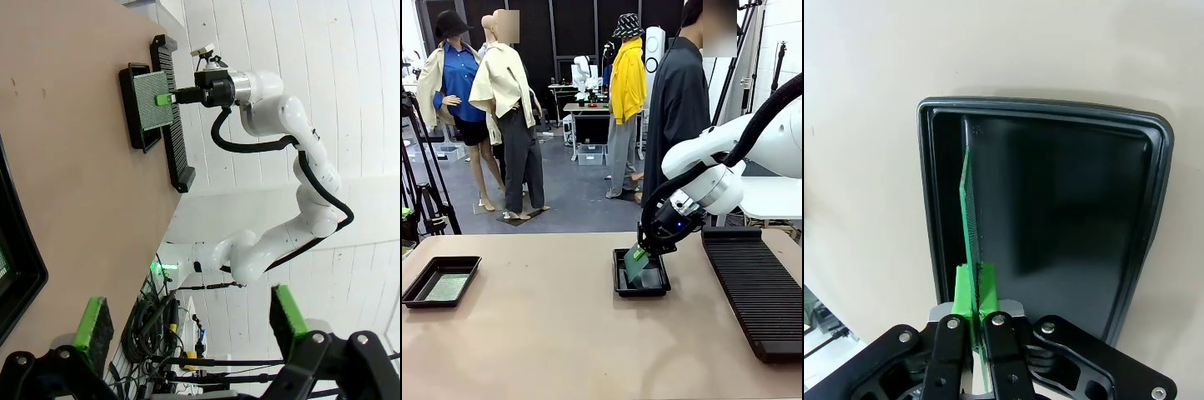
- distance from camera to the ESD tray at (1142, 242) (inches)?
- 5 inches.
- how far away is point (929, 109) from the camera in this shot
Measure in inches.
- 7 inches.
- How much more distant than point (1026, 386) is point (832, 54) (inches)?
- 7 inches.
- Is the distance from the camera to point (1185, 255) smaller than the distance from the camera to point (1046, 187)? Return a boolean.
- True
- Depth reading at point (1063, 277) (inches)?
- 7 inches.
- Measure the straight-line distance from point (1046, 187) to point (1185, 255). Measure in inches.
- 3 inches.
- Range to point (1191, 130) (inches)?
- 5 inches.
